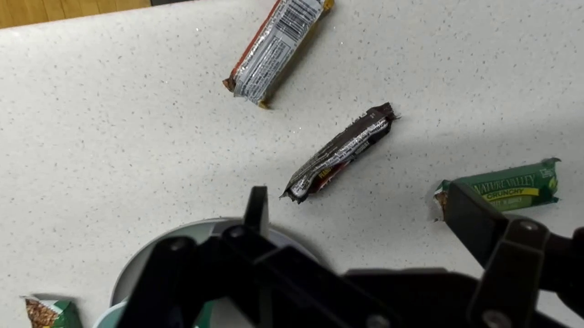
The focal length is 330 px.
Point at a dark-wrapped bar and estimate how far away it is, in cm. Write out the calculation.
Position in the image: (340, 153)
Edge pixels: (287, 197), (392, 109)
Apparent span = √((392 − 287)² + (197 − 109)²) = 137 px
True span ≈ 13.5 cm
Depth = focal length × true span ÷ apparent span = 330 × 13.5 ÷ 137 = 32.5 cm
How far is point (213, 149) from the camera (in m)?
0.345
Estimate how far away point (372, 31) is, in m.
0.316
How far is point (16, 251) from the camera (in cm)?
37.3
